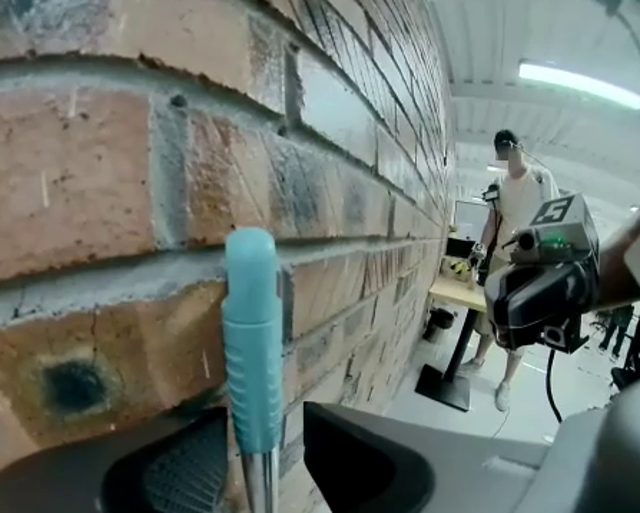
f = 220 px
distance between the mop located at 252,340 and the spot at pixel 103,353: 52 mm
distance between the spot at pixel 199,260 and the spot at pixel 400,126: 302 mm
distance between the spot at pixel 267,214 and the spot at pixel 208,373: 76 mm
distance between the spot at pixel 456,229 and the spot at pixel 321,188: 3674 mm
